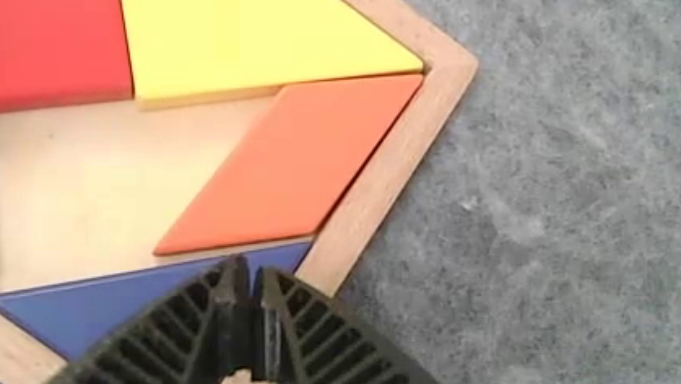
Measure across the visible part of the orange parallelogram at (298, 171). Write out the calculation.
Actual size ≈ 2.6 cm
Edges: (247, 132), (337, 202)
Apparent size = √((337 - 247)² + (202 - 132)²) = 114 px
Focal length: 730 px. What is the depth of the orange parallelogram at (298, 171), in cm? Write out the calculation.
Depth = focal length × actual size / apparent size = 730 × 2.6 / 114 = 16.6 cm
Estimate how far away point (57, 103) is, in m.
0.16
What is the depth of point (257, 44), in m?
0.17
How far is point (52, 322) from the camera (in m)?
0.15
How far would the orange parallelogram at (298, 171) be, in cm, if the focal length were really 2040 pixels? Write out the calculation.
Depth = focal length × actual size / apparent size = 2040 × 2.6 / 114 = 46.5 cm
